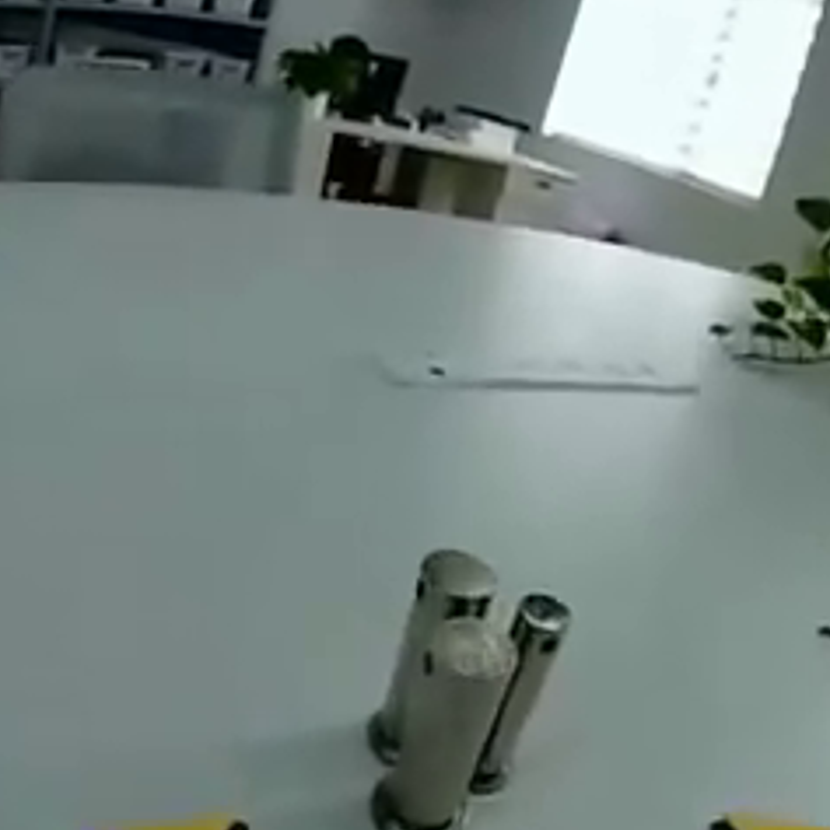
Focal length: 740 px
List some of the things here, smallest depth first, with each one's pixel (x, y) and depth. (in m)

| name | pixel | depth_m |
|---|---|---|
| silver metal cylinder | [537, 632] | 0.176 |
| silver metal cylinder | [453, 586] | 0.177 |
| white power strip | [415, 372] | 0.462 |
| potted green plant | [334, 71] | 2.827 |
| white desk | [464, 180] | 3.299 |

